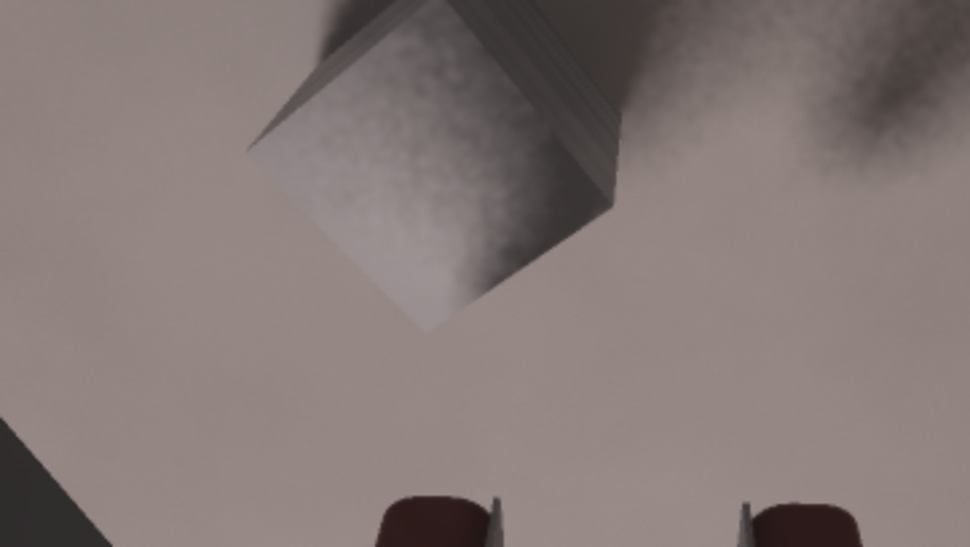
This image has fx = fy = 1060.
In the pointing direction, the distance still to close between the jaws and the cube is thirty-one millimetres.
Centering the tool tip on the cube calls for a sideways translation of twenty millimetres to the left.
